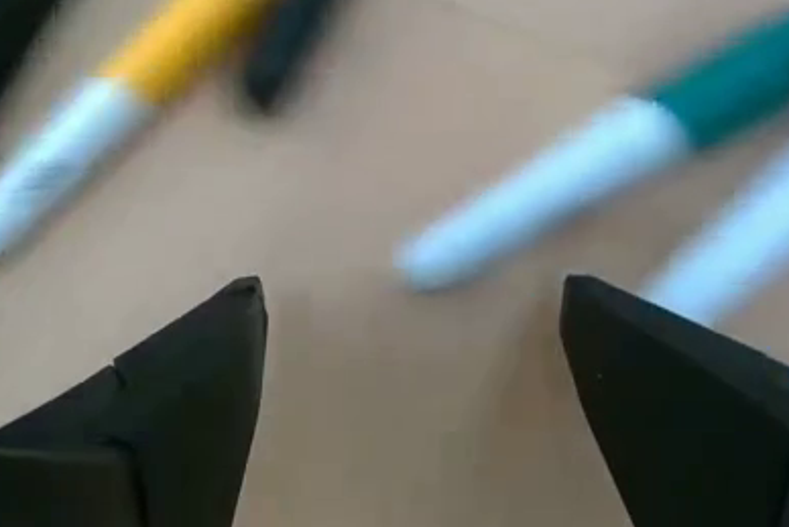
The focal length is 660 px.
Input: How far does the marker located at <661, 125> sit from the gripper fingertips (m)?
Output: 0.055 meters
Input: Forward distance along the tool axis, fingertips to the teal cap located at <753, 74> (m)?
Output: 0.018 meters
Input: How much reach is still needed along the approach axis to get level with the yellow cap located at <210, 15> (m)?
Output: 0.041 meters
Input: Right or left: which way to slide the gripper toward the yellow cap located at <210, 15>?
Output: Left
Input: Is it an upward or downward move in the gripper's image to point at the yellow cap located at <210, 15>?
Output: Up
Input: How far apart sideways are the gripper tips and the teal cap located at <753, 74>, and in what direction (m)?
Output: Right by 0.061 meters
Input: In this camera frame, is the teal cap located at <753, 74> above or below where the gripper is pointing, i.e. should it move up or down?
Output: Up
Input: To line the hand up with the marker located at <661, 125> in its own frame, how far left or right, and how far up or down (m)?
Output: Right by 0.045 meters and up by 0.026 meters
